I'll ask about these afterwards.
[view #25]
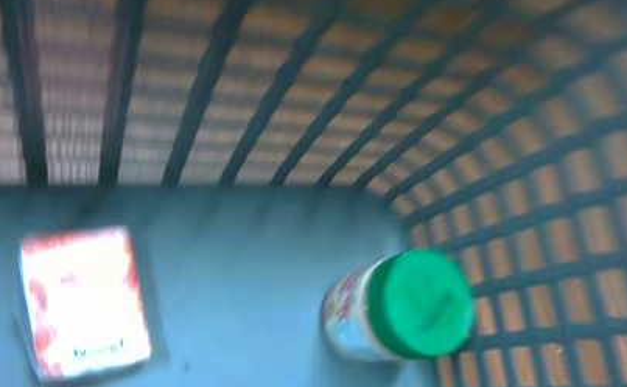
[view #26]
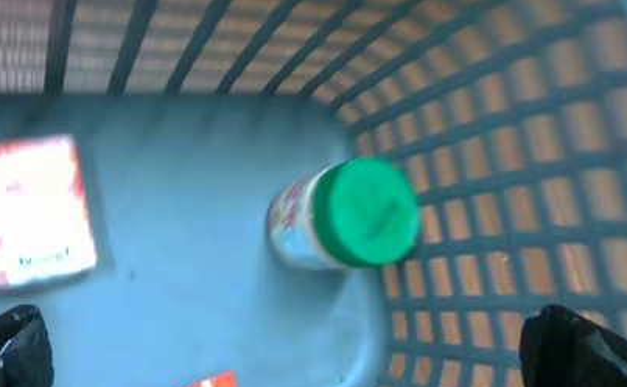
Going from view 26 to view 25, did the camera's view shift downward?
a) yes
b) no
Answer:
b
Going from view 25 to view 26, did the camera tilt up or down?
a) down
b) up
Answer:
a
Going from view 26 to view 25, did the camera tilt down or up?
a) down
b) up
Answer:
b
